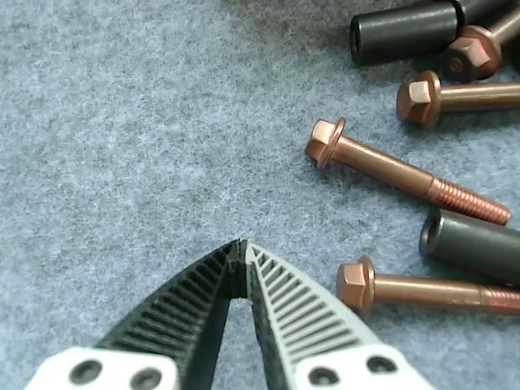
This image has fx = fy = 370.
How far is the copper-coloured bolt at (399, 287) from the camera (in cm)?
11.6
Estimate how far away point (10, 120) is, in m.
0.150
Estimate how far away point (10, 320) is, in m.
0.137
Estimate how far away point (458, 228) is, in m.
0.113
